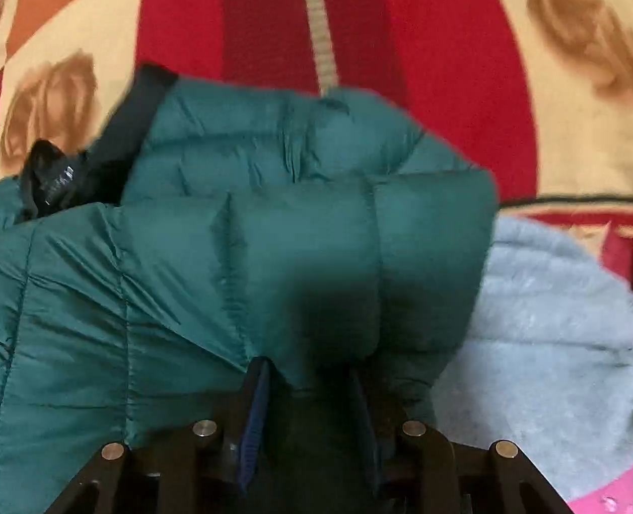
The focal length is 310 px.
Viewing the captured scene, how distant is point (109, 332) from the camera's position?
0.109m

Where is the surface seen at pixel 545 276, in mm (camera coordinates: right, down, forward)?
(138, 7, 149)

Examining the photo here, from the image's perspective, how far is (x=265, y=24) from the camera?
0.532 ft

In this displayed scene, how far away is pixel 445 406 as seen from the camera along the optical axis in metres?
0.131

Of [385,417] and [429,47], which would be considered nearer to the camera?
[385,417]

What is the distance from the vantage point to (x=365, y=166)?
12.6cm

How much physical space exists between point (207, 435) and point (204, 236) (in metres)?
0.069

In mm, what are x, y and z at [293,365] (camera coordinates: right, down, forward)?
(-8, 39, 107)

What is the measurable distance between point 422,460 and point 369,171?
0.350ft

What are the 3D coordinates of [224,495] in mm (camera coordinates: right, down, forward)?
(-22, 57, 56)

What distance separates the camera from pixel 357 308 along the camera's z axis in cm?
10.4

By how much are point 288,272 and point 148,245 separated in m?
0.060

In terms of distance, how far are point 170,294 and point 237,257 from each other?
0.109ft

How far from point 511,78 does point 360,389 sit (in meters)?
0.202

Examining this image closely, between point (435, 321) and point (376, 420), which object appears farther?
point (435, 321)

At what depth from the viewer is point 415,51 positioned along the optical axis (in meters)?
0.156

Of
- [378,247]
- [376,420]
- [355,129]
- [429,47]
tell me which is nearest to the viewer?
[376,420]

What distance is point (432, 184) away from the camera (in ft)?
0.343

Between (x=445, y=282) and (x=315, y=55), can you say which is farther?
(x=315, y=55)

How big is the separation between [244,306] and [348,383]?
0.153 feet

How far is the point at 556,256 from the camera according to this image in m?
0.153

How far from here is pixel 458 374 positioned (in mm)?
138

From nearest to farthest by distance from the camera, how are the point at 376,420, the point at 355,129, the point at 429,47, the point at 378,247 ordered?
the point at 376,420 < the point at 378,247 < the point at 355,129 < the point at 429,47
